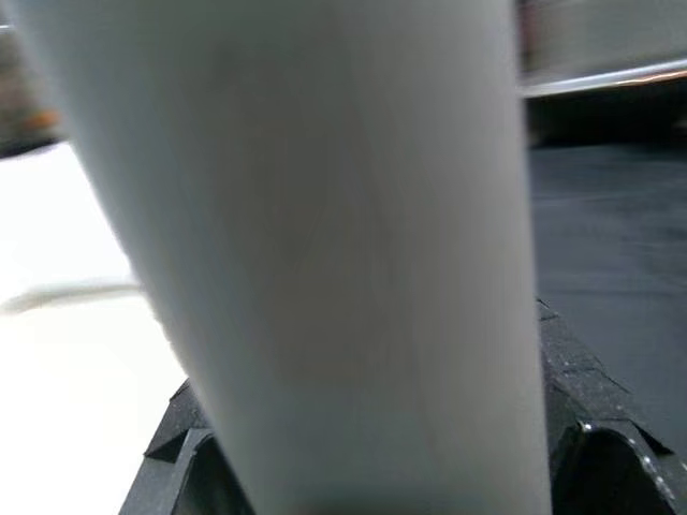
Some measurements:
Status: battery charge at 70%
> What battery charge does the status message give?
The battery charge is 70%.
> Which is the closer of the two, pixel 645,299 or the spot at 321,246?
spot at 321,246
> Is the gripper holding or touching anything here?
A smooth, pale grey object that narrows towards the bottom is between the black jaws, though it isn't clear whether they are gripping it firmly.
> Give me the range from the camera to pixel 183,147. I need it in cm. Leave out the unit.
4.4
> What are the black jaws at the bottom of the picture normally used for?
They are normally used for grasping and holding objects.
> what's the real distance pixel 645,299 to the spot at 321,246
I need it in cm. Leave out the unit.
27.2
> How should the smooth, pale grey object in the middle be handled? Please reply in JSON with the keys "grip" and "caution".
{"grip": "Close the jaws evenly on both sides of it", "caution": "Use gentle force and move slowly, since its smooth surface may slip"}
